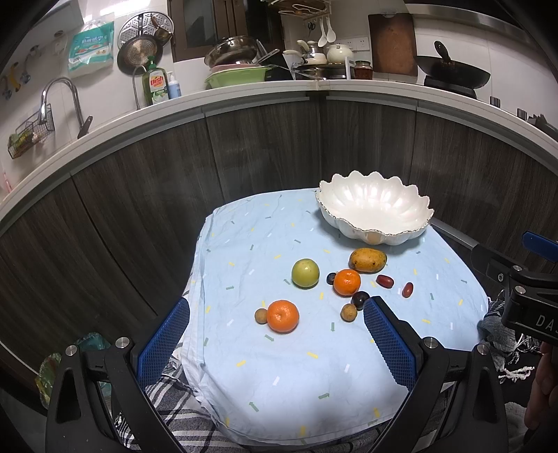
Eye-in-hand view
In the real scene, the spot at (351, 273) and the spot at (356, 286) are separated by 23 millimetres, point to point.
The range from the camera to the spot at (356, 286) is 323 millimetres.
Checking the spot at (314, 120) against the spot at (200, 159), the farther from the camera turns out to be the spot at (314, 120).
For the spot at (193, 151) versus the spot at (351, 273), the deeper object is the spot at (193, 151).
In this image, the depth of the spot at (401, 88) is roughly 408 millimetres.
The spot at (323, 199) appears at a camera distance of 501 millimetres.
